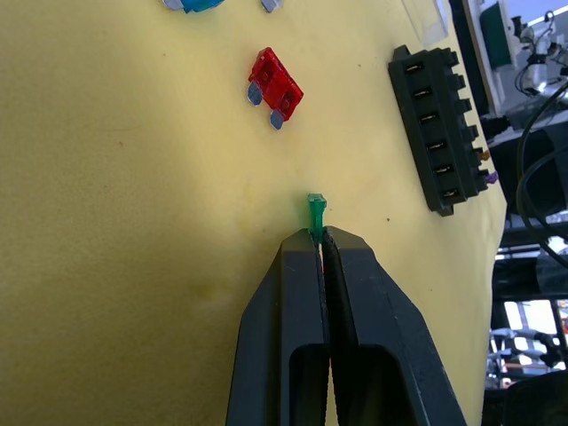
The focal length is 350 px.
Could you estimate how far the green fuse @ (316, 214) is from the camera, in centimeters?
~10.4 centimeters
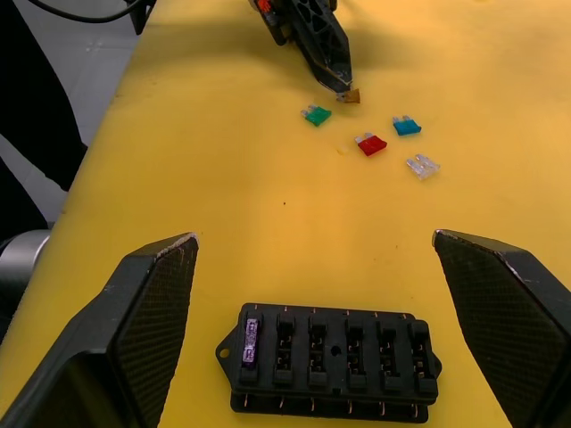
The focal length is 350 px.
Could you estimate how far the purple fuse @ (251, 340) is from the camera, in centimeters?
~15.0 centimeters
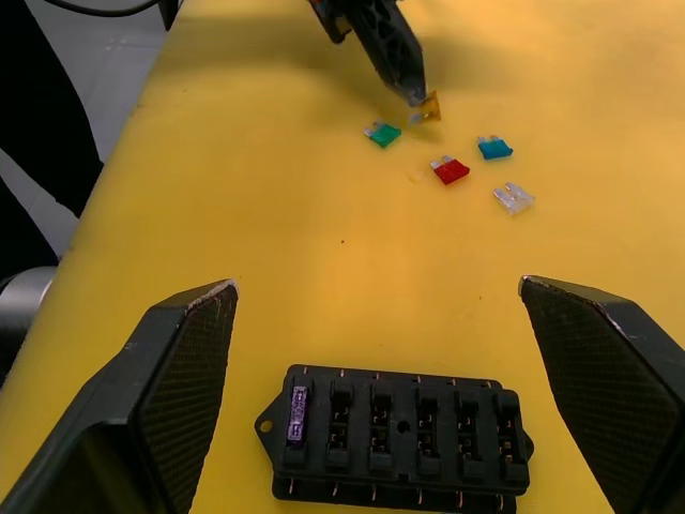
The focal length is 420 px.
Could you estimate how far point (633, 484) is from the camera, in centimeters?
~6.6 centimeters
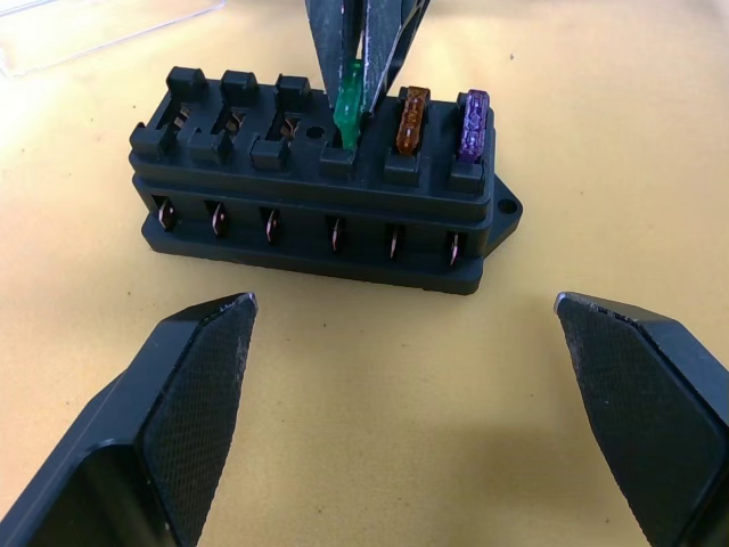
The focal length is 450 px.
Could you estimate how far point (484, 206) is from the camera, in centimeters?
~10.0 centimeters
